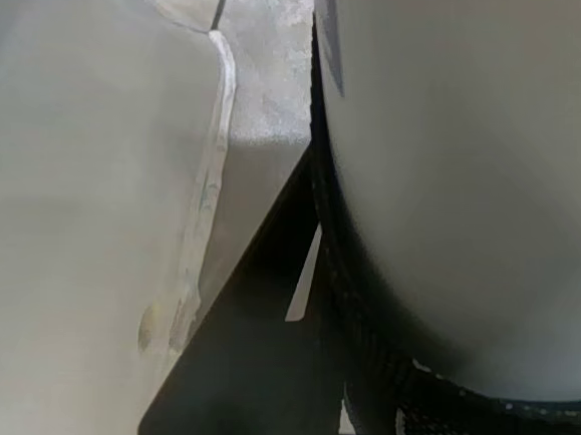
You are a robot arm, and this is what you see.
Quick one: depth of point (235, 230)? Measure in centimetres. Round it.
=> Roughly 29 cm.
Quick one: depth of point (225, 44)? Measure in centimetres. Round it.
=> Roughly 32 cm.
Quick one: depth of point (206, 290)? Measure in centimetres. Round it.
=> Roughly 28 cm.
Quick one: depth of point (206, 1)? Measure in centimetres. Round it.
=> Roughly 33 cm.
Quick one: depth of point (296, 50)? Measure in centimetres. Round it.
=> Roughly 32 cm.
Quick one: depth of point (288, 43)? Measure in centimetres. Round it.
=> Roughly 32 cm.
